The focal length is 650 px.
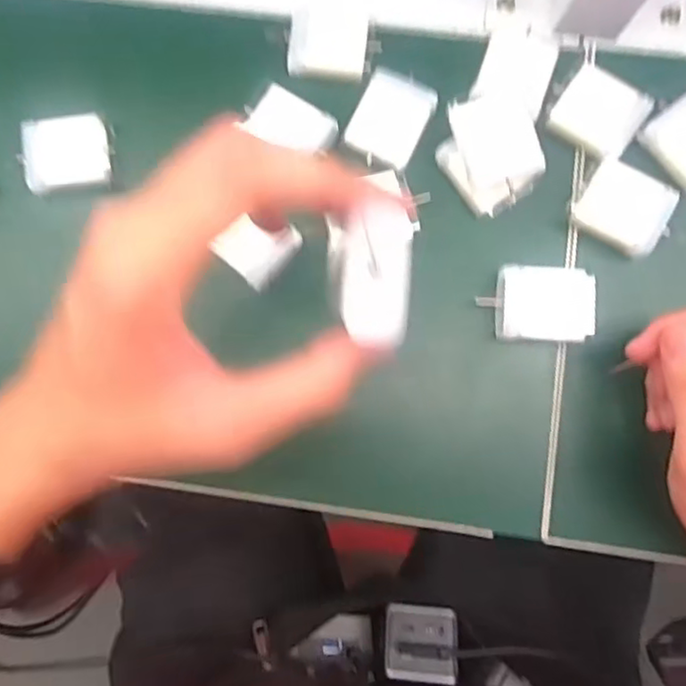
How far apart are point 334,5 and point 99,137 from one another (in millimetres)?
166

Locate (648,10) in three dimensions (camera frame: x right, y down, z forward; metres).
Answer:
(0.185, -0.202, 0.399)

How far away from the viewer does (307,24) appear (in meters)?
0.38

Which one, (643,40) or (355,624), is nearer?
(643,40)

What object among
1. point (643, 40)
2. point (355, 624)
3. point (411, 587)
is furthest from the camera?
point (411, 587)

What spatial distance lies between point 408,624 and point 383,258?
1.081 feet

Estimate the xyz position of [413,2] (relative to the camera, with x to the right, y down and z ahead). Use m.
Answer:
(0.043, -0.213, 0.401)

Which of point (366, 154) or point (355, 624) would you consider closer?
point (366, 154)

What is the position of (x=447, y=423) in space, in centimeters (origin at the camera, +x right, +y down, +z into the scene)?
(6.0, 4.7, 38.3)

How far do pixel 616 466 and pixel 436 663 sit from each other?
0.593 feet

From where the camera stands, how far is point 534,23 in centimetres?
39.9

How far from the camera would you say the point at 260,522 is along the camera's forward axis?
21.55 inches

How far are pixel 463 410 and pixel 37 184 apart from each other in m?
0.29

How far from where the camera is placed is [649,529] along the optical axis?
1.293 feet

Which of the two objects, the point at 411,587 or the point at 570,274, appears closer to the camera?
the point at 570,274

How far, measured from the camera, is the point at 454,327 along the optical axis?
0.38m

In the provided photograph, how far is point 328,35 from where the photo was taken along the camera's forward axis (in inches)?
15.23

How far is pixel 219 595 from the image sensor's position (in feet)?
1.70

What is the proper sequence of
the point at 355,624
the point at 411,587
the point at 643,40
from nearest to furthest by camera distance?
the point at 643,40 < the point at 355,624 < the point at 411,587

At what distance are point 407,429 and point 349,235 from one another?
0.20m

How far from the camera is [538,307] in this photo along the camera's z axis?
1.211ft

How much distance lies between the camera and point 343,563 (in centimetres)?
64.4
